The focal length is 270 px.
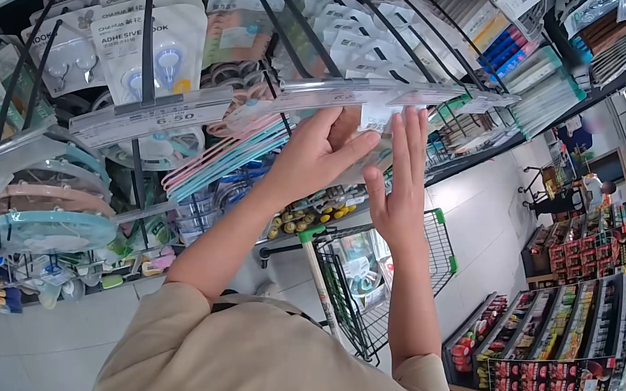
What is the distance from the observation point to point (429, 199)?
2.465 metres

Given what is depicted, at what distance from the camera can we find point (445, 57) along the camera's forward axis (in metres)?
0.443

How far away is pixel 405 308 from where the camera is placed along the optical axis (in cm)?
35.6

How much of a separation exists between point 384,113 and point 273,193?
0.151m

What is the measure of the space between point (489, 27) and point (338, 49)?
1.488 feet

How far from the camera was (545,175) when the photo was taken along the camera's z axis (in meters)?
3.227

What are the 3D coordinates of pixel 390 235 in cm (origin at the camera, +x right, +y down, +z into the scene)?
(9.4, 4.9, 31.5)

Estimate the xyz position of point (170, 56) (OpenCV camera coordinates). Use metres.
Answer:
(-0.169, -0.162, 0.253)

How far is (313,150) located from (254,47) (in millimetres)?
246

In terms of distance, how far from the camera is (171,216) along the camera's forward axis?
0.850m

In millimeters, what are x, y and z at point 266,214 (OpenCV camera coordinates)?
(-55, 23, 315)

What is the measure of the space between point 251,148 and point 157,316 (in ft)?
1.504

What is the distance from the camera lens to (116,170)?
27.48 inches

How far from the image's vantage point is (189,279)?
14.20 inches

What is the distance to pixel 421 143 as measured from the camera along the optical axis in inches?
11.67

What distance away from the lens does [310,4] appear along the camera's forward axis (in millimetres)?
315
